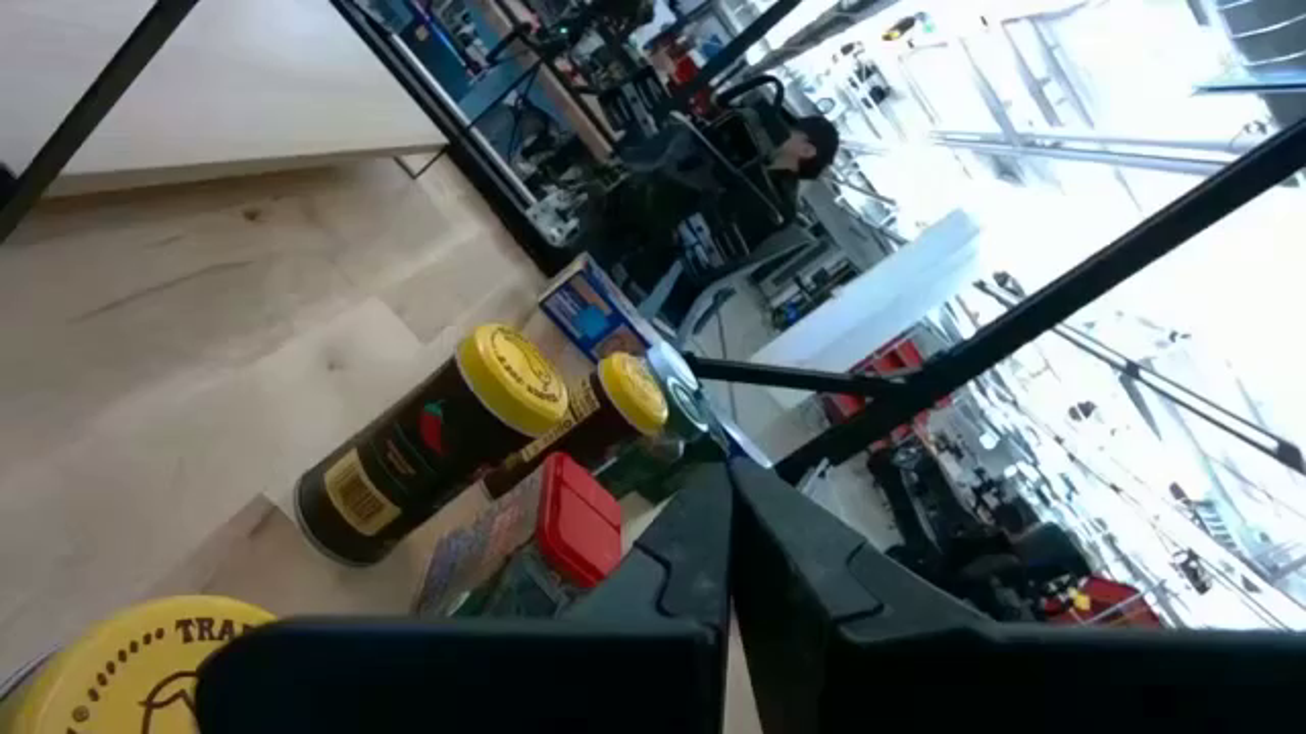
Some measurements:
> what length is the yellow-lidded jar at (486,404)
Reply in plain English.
Along its longest axis, the yellow-lidded jar at (486,404) measures 11.8 centimetres.
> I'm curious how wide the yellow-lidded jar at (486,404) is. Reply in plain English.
From the image, the width of the yellow-lidded jar at (486,404) is estimated at 4.2 centimetres.
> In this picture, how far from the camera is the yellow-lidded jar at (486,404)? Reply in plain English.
Looking through the camera, the yellow-lidded jar at (486,404) is about 24.2 centimetres away.
